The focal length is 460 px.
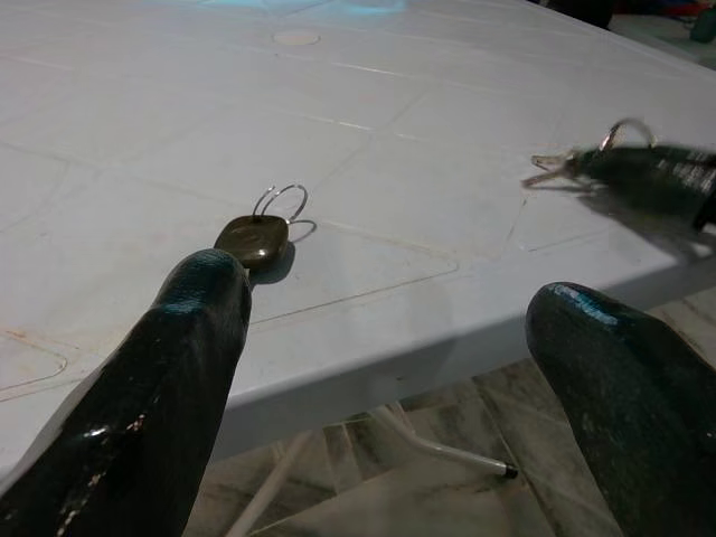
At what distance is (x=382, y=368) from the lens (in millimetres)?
182

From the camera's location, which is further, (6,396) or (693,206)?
(693,206)

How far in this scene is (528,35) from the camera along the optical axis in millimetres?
518

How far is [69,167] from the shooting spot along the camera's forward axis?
0.261 meters

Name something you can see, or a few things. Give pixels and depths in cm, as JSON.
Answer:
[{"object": "key", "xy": [252, 237], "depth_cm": 20.5}]

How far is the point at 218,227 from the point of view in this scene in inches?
8.97

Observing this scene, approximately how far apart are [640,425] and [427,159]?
9.58 inches

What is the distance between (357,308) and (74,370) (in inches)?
4.28

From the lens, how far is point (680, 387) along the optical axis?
0.204ft

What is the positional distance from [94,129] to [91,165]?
48 mm

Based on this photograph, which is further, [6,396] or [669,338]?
[6,396]

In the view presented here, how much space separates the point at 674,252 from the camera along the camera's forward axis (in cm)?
23.7

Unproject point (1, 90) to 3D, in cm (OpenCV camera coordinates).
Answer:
(-26.4, -13.4, 33.2)

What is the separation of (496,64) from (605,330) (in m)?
0.423

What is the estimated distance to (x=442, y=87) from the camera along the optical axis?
381 mm

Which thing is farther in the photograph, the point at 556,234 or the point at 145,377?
the point at 556,234

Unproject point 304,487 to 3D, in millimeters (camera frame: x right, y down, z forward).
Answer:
(-102, 393, 825)

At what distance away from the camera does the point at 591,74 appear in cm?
42.8
